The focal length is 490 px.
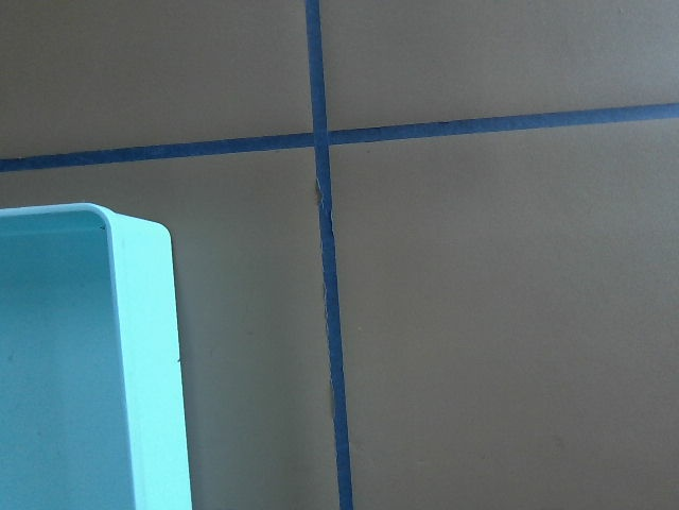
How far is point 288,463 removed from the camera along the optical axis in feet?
1.237

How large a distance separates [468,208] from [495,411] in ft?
0.505

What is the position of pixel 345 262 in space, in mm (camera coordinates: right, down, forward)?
(3, 7, 368)

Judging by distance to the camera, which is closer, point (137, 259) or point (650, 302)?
point (137, 259)

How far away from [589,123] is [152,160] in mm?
324

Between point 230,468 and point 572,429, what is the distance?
261 mm

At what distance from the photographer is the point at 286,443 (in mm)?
376

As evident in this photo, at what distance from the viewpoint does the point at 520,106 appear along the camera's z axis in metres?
0.358

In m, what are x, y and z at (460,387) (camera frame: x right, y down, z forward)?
(0.090, 0.101, 0.370)

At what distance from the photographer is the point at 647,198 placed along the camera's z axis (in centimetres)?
35.8

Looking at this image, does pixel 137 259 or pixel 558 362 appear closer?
pixel 137 259

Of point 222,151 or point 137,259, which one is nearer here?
point 137,259

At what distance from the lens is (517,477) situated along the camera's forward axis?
0.371m

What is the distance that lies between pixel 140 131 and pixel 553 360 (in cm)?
35.4

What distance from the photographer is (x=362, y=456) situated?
37.5cm

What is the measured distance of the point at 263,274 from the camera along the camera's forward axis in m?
0.371

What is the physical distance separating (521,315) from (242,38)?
291mm

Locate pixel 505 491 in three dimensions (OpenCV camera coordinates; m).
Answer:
(0.125, 0.181, 0.372)

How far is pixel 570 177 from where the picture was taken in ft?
1.179

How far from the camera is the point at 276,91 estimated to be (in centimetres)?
36.4

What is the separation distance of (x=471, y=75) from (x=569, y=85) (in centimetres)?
7.1
